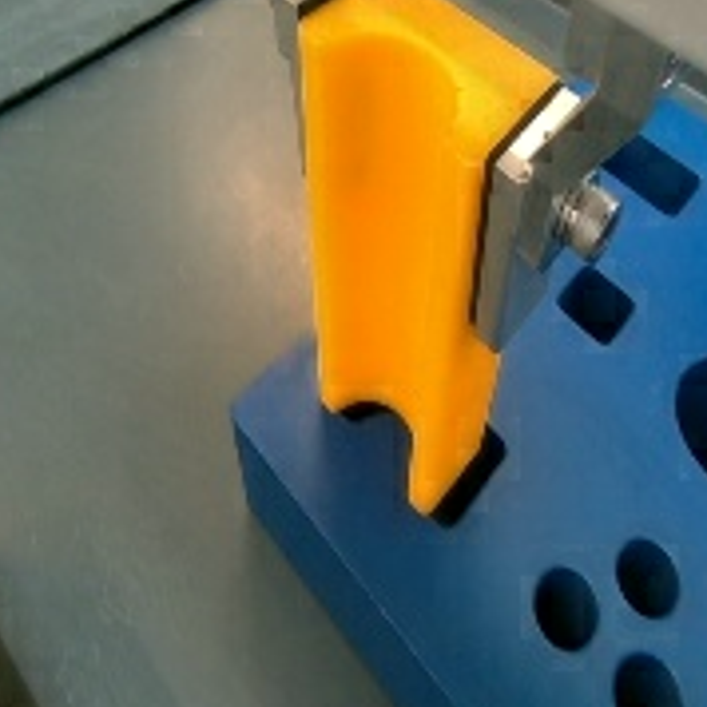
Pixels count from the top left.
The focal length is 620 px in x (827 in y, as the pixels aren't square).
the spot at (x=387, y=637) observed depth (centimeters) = 17
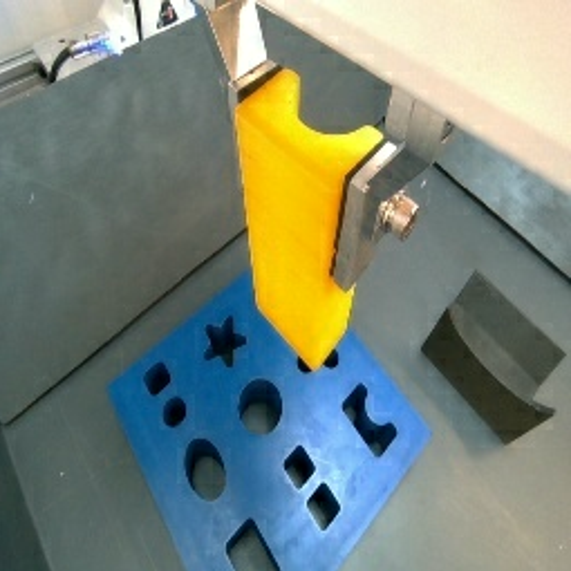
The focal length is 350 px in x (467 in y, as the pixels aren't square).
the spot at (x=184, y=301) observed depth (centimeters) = 43
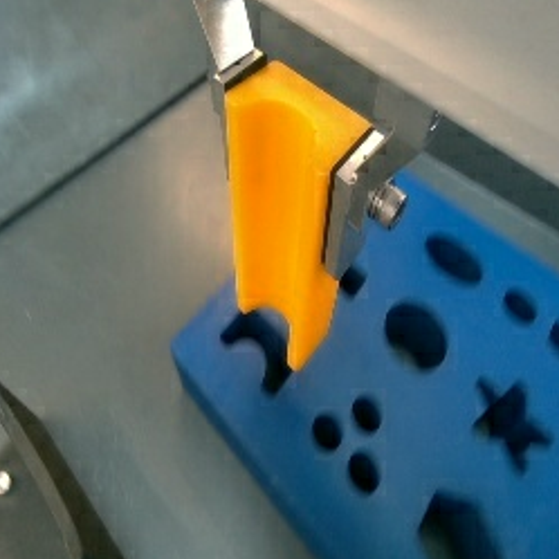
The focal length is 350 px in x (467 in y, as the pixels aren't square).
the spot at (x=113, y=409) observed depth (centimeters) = 26
